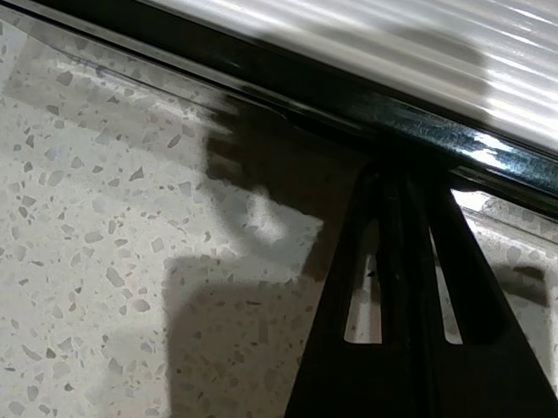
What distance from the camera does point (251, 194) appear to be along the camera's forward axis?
0.173 metres

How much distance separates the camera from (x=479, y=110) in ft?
0.320

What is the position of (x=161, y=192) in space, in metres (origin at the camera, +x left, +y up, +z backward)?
(0.036, 0.005, -0.178)

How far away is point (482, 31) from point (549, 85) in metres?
0.016

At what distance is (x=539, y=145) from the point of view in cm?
9.6

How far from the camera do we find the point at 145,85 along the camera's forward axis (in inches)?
7.11

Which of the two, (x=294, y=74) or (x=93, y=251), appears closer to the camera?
(x=294, y=74)

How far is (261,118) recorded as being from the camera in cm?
17.4

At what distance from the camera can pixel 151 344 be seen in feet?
0.574

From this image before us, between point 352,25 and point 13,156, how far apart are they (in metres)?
0.129

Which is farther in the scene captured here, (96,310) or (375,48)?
(96,310)

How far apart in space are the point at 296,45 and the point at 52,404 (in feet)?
0.451

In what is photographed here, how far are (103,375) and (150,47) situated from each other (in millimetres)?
109

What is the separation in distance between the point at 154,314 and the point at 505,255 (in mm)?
109

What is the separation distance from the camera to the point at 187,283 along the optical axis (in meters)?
0.175

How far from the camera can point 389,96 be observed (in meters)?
0.101

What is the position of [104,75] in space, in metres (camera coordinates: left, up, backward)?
(0.055, 0.043, -0.183)

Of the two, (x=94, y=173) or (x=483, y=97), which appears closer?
(x=483, y=97)

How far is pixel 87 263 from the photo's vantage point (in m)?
0.180

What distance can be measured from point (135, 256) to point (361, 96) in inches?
4.05

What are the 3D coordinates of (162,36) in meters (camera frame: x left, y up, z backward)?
(0.022, 0.033, -0.107)
